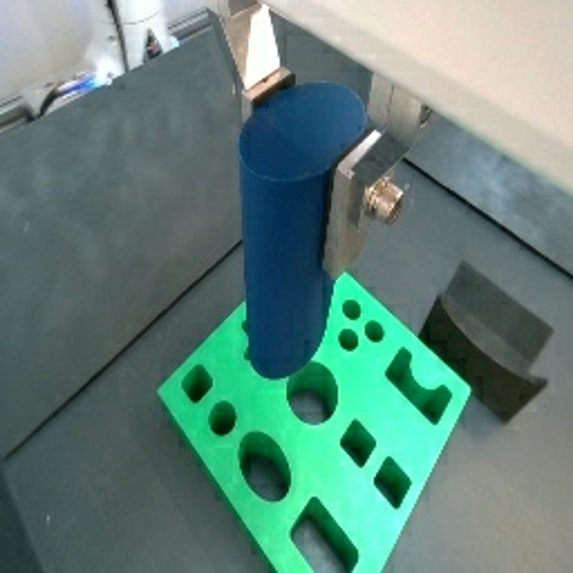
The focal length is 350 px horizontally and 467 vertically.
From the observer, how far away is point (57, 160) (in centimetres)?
59.1

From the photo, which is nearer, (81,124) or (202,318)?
(202,318)

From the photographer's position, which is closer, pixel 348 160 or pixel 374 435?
pixel 348 160

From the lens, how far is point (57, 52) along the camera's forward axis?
0.794 metres

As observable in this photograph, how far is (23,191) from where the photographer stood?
0.553 m

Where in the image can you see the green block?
(314,417)

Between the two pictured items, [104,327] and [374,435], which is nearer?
[374,435]

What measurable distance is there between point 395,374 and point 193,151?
0.435m

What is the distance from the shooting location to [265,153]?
0.121 m

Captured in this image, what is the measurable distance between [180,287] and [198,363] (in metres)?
0.125

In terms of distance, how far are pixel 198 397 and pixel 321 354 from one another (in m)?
0.142

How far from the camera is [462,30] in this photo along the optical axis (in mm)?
61

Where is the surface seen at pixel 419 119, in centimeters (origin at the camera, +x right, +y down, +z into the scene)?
(4.0, -3.6, 10.0)

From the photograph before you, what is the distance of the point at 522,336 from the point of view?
0.421m

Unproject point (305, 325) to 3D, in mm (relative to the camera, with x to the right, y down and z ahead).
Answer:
(12, 13, 162)

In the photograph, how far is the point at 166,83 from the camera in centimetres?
71.6

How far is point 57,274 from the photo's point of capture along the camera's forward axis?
47.7 centimetres

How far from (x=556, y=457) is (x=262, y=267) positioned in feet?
1.372
